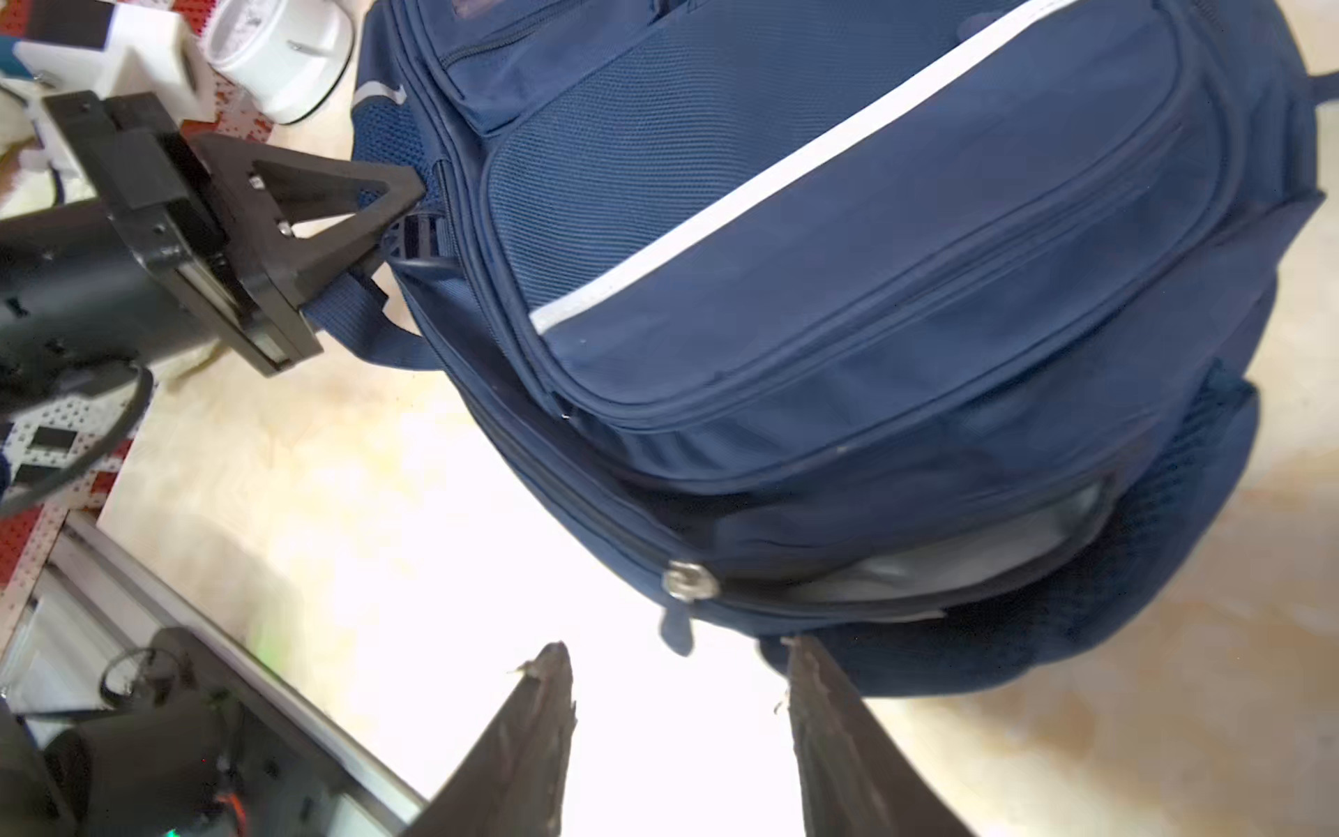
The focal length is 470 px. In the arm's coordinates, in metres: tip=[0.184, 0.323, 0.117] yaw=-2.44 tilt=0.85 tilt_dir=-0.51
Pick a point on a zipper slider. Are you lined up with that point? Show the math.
Zipper slider: pixel (690, 582)
Spot straight below the gripper: (770, 635)
Error right in the image ~ -0.006 m
Error up in the image ~ 0.018 m
Image right, in the arm's axes = (cos(yaw), sin(yaw)) = (cos(-2.44), sin(-2.44)) = (-0.764, -0.645)
Image up, in the arm's axes = (-sin(yaw), cos(yaw)) = (0.645, -0.764)
Move = error right * image right + error up * image up = -0.006 * (-0.764, -0.645) + 0.018 * (0.645, -0.764) = (0.016, -0.010) m
Target = tip + move = (0.184, 0.323) + (0.016, -0.010) = (0.200, 0.313) m
Length of the move = sqrt(0.016**2 + (-0.010)**2) = 0.019 m
Lined up (within 0.02 m)? 0.019 < 0.02, so yes
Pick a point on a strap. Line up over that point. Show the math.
Strap: pixel (346, 312)
Spot straight below the gripper: (770, 635)
Error right in the image ~ -0.165 m
Error up in the image ~ 0.124 m
Image right, in the arm's axes = (cos(yaw), sin(yaw)) = (cos(-2.44), sin(-2.44)) = (-0.764, -0.645)
Image up, in the arm's axes = (-sin(yaw), cos(yaw)) = (0.645, -0.764)
Move = error right * image right + error up * image up = -0.165 * (-0.764, -0.645) + 0.124 * (0.645, -0.764) = (0.206, 0.012) m
Target = tip + move = (0.184, 0.323) + (0.206, 0.012) = (0.390, 0.335) m
Length of the move = sqrt(0.206**2 + 0.012**2) = 0.206 m
Lined up already (within 0.02 m)? 0.206 >= 0.02, so no
